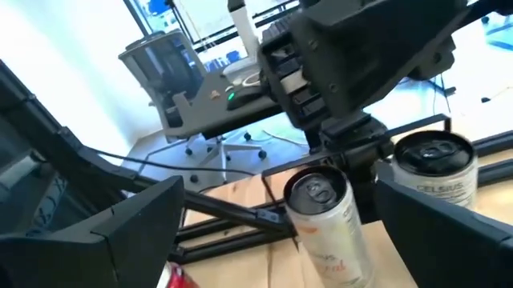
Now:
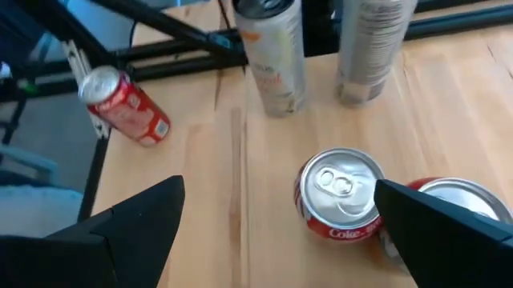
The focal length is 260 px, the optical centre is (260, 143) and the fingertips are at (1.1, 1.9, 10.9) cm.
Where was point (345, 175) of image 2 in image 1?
out of view
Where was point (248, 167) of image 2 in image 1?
out of view
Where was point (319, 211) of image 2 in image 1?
out of view
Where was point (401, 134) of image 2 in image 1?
out of view
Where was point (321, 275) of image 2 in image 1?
out of view
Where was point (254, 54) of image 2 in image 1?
[312, 244]
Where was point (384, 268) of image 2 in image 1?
out of view
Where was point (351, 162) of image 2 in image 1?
out of view
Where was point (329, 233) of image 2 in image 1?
out of view
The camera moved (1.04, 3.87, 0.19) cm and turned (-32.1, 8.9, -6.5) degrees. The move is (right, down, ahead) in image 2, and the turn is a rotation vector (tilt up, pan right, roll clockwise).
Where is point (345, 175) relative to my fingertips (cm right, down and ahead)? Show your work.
In image 1: out of view, so can't triangulate
Estimated depth ≈ 17.2 cm
Right of the camera = (x − centre x) × depth / focal length = (345 − 260) × 17.2 / 260 = 5.6 cm
Down from the camera = (y − centre y) × depth / focal length = (175 − 143) × 17.2 / 260 = 2.1 cm
Offset = (right, down, depth) − fingertips = (5.6, 2.1, 17.2) − (1.1, 1.9, 10.9) = (4.5, 0.2, 6.3) cm
If I closed now, would that point be between the fingertips? no
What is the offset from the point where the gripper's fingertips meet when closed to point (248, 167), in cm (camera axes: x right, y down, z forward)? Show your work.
In image 1: out of view, so can't triangulate
Estimated depth ≈ 32.2 cm
Right of the camera = (x − centre x) × depth / focal length = (248 − 260) × 32.2 / 260 = -1.5 cm
Down from the camera = (y − centre y) × depth / focal length = (167 − 143) × 32.2 / 260 = 3.0 cm
Offset = (right, down, depth) − fingertips = (-1.5, 3.0, 32.2) − (1.1, 1.9, 10.9) = (-2.6, 1.1, 21.3) cm
If I closed now, would that point be between the fingertips? no
